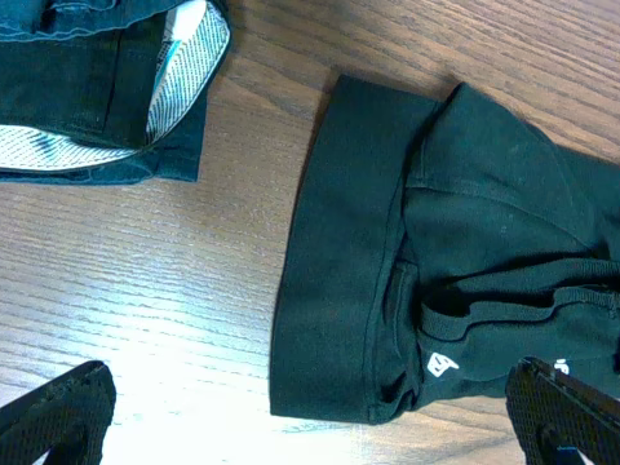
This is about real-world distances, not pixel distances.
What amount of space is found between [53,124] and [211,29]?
0.08 metres

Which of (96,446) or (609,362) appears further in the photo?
(609,362)

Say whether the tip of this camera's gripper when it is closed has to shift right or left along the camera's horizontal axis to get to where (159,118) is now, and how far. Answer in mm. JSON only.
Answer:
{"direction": "left", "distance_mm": 69}

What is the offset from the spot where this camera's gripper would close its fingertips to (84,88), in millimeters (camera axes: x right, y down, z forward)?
(-91, -92, 74)

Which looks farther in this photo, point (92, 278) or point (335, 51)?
point (335, 51)

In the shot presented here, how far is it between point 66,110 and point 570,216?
0.31 m

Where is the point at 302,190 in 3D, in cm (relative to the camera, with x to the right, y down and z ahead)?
(-0.4, -2.5, 25.5)

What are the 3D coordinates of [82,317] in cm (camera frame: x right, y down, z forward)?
(-12.7, 4.7, 23.2)

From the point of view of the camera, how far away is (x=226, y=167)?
246 millimetres

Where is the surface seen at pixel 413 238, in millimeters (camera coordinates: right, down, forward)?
(65, 4, 264)

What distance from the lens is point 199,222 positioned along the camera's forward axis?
9.61 inches

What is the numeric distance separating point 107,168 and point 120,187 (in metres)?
0.02

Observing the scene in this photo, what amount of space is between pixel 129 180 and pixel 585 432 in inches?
8.68

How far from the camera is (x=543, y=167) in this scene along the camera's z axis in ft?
0.93

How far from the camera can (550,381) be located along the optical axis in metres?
0.08

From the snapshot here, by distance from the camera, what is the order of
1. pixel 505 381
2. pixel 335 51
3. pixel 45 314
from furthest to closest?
1. pixel 505 381
2. pixel 335 51
3. pixel 45 314

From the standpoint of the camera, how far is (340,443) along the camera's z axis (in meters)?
0.27

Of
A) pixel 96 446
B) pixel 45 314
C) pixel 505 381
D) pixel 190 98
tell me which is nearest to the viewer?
pixel 96 446

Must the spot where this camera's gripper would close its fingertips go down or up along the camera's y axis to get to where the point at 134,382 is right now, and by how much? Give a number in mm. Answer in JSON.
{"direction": "down", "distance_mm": 52}

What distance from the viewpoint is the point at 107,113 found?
17.3 cm

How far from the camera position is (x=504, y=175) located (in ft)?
0.92

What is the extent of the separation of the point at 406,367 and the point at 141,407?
16.0 cm

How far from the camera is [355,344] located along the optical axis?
0.26 metres

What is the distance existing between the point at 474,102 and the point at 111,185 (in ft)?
0.74

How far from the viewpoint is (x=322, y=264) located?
0.26 metres

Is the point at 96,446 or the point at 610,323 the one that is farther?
the point at 610,323

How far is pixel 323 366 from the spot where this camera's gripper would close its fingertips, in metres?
0.17
